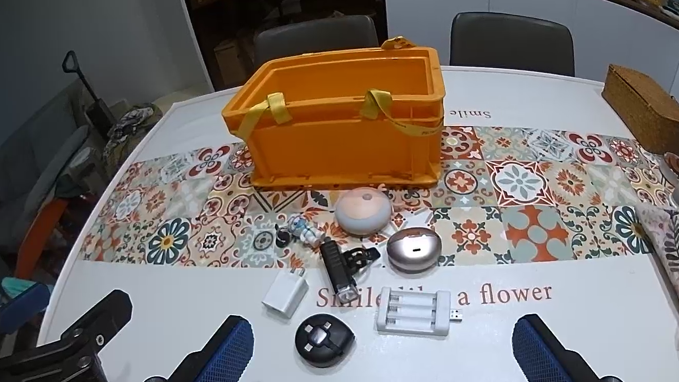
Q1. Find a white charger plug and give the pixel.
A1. (286, 294)

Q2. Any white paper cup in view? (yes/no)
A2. No.

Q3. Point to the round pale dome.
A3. (364, 210)

